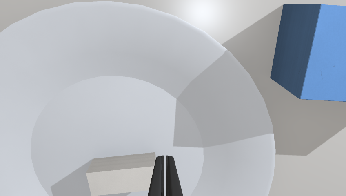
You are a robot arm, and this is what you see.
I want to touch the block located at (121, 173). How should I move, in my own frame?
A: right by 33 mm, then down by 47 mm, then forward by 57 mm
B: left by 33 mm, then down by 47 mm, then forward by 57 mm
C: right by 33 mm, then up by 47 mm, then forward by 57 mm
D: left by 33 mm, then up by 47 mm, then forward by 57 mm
B: left by 33 mm, then down by 47 mm, then forward by 57 mm
